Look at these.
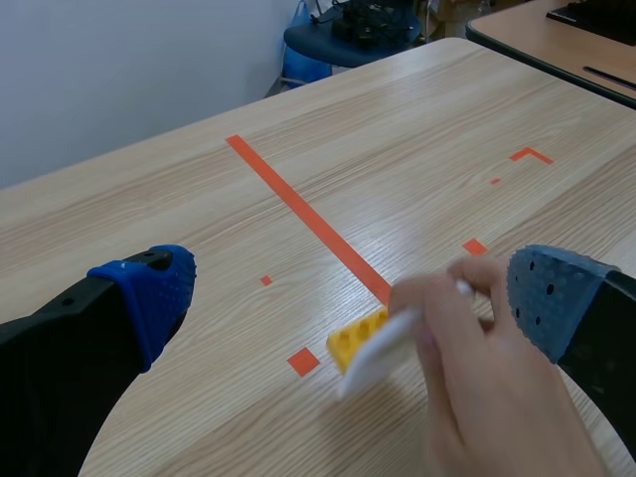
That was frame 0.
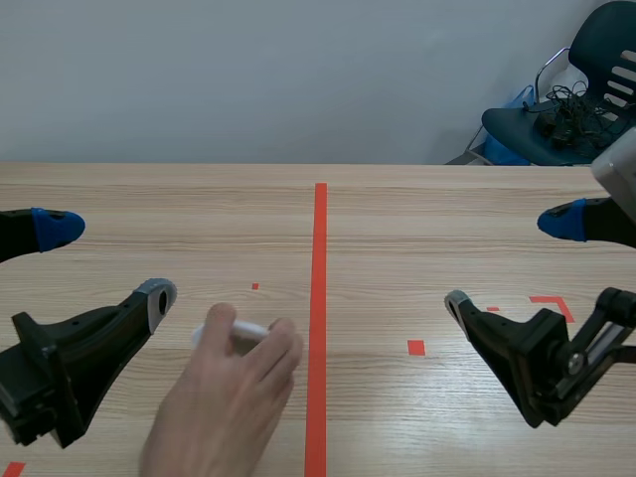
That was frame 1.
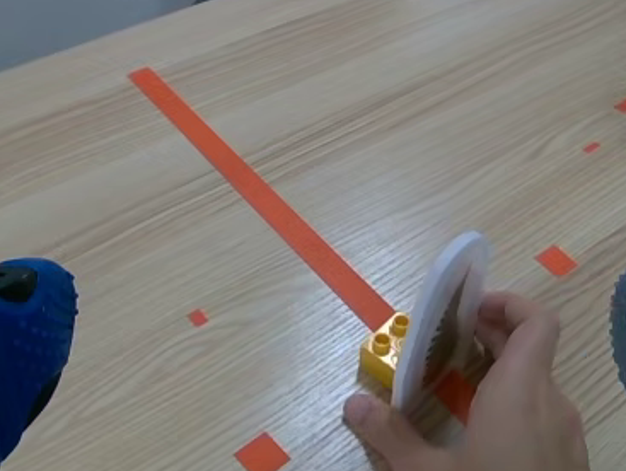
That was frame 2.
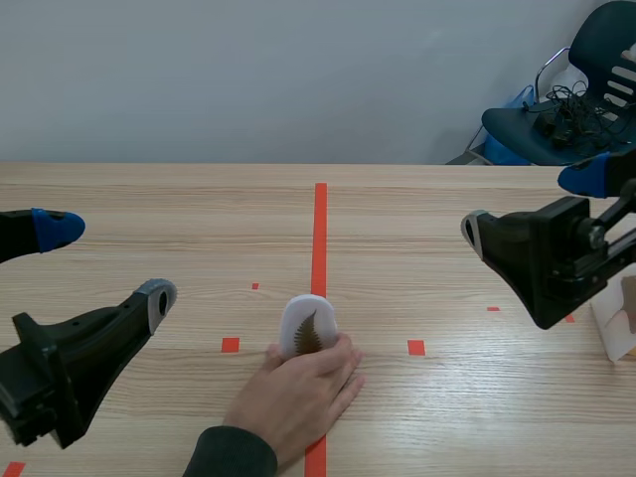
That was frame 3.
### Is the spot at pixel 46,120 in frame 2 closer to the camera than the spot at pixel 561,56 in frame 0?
yep

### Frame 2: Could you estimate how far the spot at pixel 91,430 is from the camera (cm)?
32.9 centimeters

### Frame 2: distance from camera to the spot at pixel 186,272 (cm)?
40.0 centimeters

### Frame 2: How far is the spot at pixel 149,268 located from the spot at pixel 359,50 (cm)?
27.8 centimeters

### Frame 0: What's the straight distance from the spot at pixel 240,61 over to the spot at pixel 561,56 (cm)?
118.7 centimeters

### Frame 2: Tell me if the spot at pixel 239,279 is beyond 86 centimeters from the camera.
nope

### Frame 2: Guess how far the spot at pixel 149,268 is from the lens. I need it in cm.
40.1 centimeters

